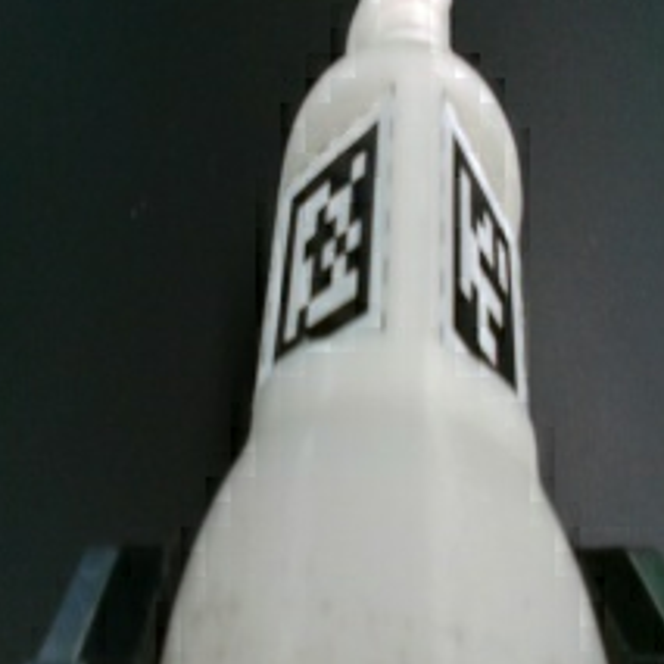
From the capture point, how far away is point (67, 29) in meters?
0.132

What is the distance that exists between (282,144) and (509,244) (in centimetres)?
6.1

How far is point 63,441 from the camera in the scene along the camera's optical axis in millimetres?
109

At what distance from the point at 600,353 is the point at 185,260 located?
3.83 inches

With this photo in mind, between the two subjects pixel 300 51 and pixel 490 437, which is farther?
pixel 300 51

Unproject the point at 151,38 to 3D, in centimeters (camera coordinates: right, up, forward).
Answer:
(-4.8, 4.4, 13.1)

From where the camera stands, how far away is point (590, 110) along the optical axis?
126mm

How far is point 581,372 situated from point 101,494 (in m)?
0.107

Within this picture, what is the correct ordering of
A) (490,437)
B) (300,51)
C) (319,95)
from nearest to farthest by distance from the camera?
(490,437), (319,95), (300,51)

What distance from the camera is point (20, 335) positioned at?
0.114 m

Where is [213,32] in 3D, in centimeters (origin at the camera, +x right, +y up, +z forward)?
(-3.2, 4.5, 13.1)

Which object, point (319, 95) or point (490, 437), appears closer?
point (490, 437)

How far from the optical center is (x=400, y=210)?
0.229ft

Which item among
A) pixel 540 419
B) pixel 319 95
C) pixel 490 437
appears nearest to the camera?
pixel 490 437

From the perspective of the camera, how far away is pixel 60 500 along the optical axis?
0.348ft

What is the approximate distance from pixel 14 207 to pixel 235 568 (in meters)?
0.101

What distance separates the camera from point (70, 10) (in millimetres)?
133

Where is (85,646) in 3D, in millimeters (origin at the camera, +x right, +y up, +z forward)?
(-33, -24, 66)

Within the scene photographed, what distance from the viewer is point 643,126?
0.125 m

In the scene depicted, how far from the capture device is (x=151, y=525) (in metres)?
0.105

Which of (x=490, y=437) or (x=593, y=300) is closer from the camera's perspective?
(x=490, y=437)

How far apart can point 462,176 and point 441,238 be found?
1.1 centimetres

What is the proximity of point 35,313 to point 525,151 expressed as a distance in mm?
120
